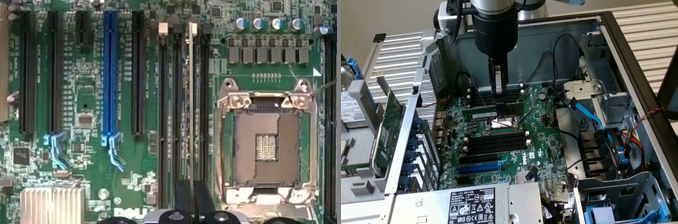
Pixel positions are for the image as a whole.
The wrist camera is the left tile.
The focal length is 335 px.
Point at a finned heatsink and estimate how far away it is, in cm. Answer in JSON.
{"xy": [51, 209], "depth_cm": 24.1}
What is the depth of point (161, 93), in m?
0.247
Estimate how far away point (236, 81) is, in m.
0.249
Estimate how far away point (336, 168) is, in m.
0.248
